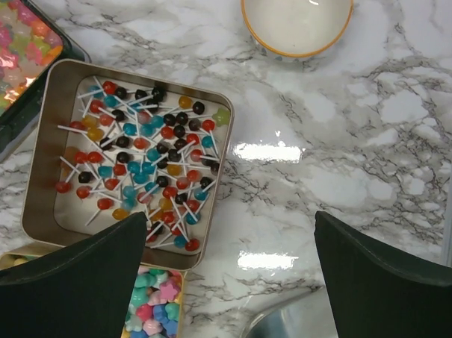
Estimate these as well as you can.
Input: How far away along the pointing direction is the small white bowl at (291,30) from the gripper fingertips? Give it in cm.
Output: 25.8 centimeters
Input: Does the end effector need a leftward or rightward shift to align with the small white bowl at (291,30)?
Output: right
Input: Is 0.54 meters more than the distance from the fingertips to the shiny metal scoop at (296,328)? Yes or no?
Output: yes
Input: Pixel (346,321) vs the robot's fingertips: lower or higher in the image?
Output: lower
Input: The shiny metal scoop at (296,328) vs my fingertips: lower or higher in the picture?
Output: lower
